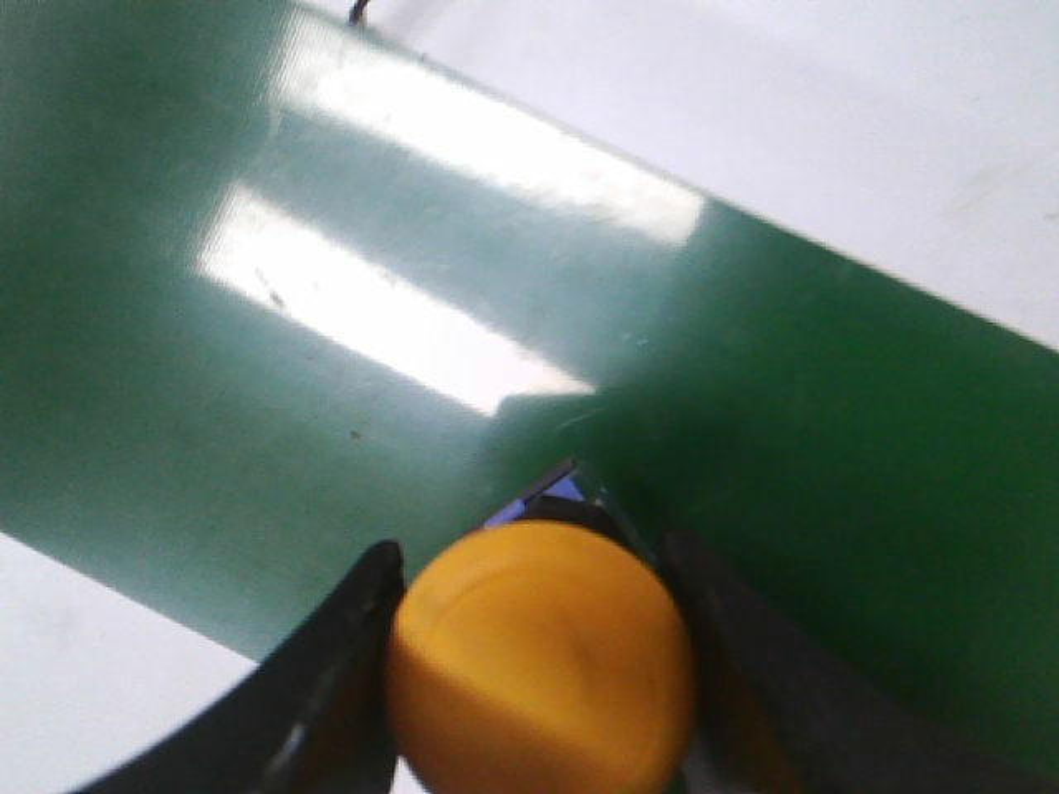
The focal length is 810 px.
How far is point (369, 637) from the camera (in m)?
0.088
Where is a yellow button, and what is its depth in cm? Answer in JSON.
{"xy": [541, 679], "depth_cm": 8.8}
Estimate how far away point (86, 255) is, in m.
0.207
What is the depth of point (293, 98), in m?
0.205
